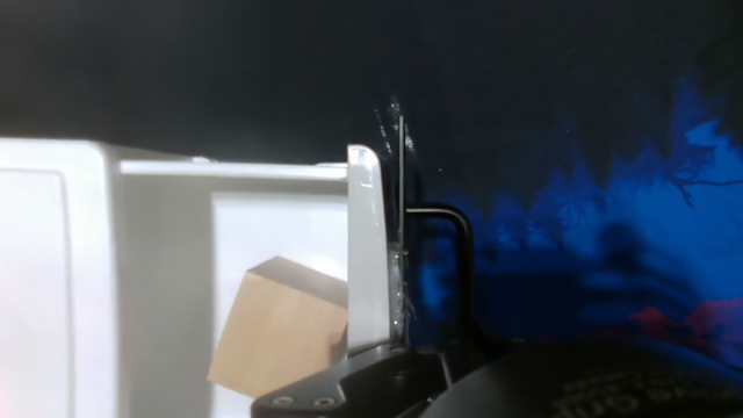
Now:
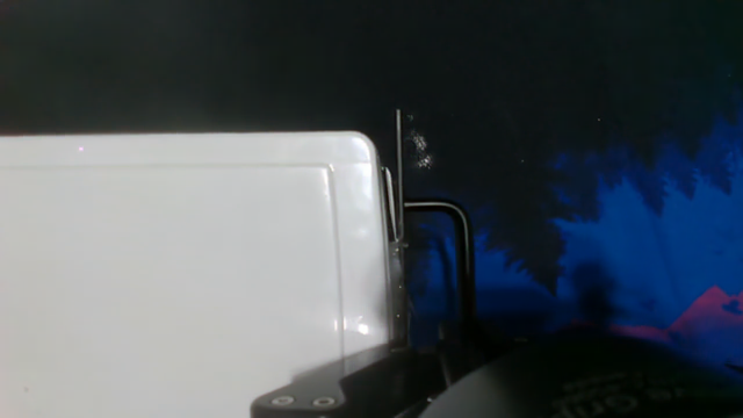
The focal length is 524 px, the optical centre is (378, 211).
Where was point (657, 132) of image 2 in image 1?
[495, 184]
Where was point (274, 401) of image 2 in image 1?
on the gripper
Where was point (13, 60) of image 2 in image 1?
out of view
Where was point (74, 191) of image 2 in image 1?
out of view
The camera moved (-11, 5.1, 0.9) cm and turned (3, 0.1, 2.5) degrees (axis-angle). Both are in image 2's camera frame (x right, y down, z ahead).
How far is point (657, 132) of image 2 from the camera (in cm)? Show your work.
Match in image 1: (495, 184)
Lens distortion: small
Without the rotation = (495, 184) rotated by (-3, -0.1, -2.5) degrees = (493, 206)
Shift in x = 493 - 657 = -164 px
Pixels from centre = 493 - 378 = 115 px
Depth = (focal length * move right - pixels from centre * move ahead) / shift = (524 * (-11) - 115 * 0.9) / (-164) = (-5764 - 103.5) / (-164) = -5867.5 / (-164) = 35.8 cm
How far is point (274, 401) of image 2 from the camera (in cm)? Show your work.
Match in image 1: it moves with the camera, so can't triangulate
Depth ~ 10.5 cm
